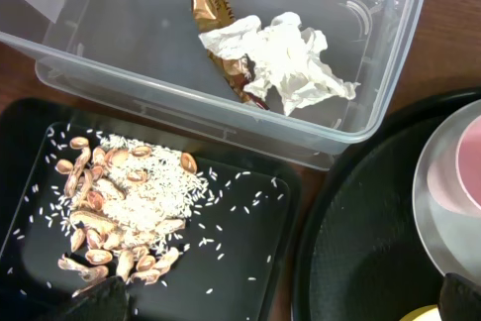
Would the gripper need to travel left to come in line with the gold-brown wrapper, which stays still?
A) Yes
B) No
A)
Express, in the camera's frame, the shift needed to bring the white napkin at pixel (282,49) to the location of the gold-brown wrapper at pixel (234,69): left/right, up/down, forward/back.
A) 4 centimeters to the left, then 1 centimeter down, then 2 centimeters forward
B) 4 centimeters to the right, then 1 centimeter down, then 2 centimeters forward
A)
